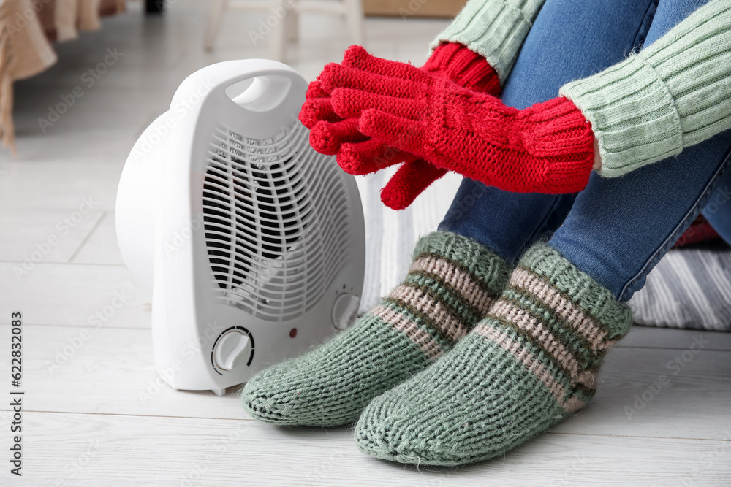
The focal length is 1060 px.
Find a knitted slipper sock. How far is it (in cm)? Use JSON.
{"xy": [502, 371], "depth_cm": 82.8}
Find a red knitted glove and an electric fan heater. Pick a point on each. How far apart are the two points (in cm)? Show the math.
Red knitted glove: at (467, 129), depth ≈ 78.1 cm
Electric fan heater: at (239, 228), depth ≈ 87.6 cm
Offset across the image ≈ 19.3 cm
Depth offset = 87.6 − 78.1 = 9.5 cm
Straight-line distance = √(offset across the image² + depth offset²) = √(19.3² + 9.5²) = 21.5 cm
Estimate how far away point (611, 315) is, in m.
0.832
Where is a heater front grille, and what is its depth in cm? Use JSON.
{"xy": [273, 223], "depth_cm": 89.6}
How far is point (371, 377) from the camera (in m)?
0.853
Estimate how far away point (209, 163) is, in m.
0.847
